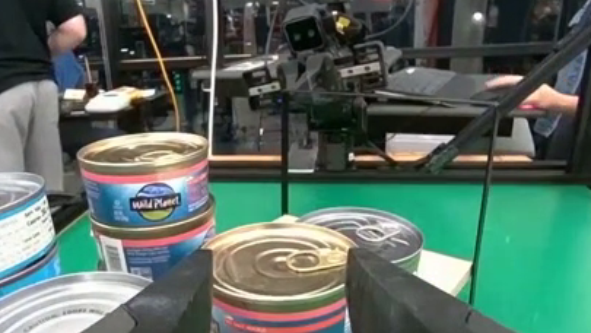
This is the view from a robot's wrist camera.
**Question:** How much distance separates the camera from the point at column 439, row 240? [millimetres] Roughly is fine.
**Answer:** Its depth is about 606 mm.

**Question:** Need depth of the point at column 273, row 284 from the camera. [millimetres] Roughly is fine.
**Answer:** It's about 214 mm away.

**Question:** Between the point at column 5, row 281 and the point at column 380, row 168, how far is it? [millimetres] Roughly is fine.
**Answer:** Estimated: 731 mm.

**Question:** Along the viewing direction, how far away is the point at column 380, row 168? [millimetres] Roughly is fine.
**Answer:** Estimated at 866 mm.

